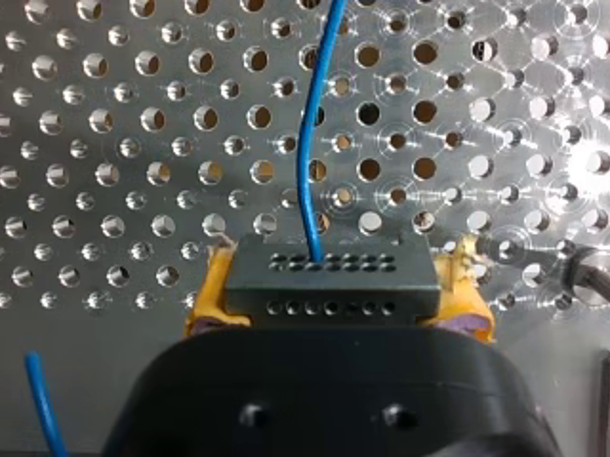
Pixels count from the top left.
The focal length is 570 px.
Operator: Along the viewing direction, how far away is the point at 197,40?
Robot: The point at 197,40 sits about 0.210 meters away.
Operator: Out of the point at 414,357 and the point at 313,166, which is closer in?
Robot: The point at 414,357.
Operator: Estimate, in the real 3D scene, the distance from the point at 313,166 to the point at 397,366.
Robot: Straight line: 0.143 meters.
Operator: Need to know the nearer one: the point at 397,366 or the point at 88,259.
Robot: Should be the point at 397,366.
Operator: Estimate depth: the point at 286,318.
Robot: It's 0.113 meters away.
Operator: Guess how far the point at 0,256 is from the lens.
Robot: The point at 0,256 sits about 0.237 meters away.
